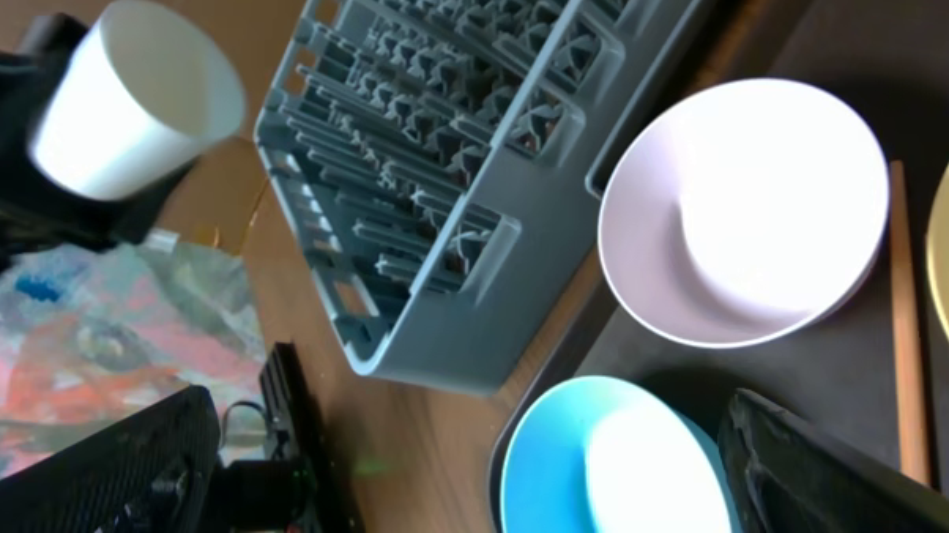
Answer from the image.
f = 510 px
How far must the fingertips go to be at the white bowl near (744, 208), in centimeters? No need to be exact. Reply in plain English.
The white bowl near (744, 208) is located 22 centimeters from the end effector's fingertips.

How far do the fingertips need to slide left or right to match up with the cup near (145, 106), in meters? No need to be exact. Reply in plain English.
Laterally, the cup near (145, 106) lies away from the gripper tips by 0.13 meters to the left.

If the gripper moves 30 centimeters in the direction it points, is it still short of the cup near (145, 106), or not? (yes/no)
No

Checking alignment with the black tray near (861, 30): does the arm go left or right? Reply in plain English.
In the photo, the black tray near (861, 30) is found to the right of the gripper.

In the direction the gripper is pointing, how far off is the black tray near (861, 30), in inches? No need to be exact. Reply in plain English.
To be level with the black tray near (861, 30), the gripper must still advance 7 inches.

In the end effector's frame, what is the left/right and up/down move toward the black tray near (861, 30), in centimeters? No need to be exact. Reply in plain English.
To line the gripper up with the black tray near (861, 30) in its own frame, it should move 18 centimeters to the right and 6 centimeters up.

